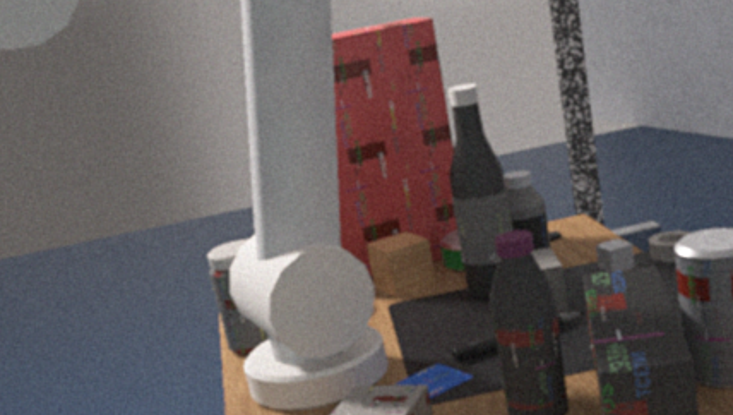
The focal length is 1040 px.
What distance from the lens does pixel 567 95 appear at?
2.912 meters

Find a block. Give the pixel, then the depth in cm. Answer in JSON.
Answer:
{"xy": [615, 256], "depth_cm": 113.9}

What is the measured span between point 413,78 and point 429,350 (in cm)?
37.4

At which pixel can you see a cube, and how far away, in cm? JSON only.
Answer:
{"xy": [401, 263], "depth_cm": 120.7}

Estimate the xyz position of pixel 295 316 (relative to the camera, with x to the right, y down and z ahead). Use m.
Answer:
(-0.063, 0.097, 0.933)

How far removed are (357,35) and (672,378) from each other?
636 mm

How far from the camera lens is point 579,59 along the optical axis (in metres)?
2.895

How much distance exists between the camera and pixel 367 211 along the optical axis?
126.8 centimetres

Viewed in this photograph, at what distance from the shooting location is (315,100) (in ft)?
3.054

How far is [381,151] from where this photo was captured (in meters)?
1.261

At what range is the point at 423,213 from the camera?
129.5 centimetres

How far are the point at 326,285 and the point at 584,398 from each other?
9.92 inches

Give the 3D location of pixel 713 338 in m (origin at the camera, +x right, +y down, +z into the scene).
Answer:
(0.282, 0.106, 0.819)

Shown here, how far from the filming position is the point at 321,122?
93.8 cm

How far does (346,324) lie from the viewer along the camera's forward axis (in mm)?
956

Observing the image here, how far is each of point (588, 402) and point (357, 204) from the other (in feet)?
1.573

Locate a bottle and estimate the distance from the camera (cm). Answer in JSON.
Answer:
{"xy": [476, 192], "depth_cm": 111.5}
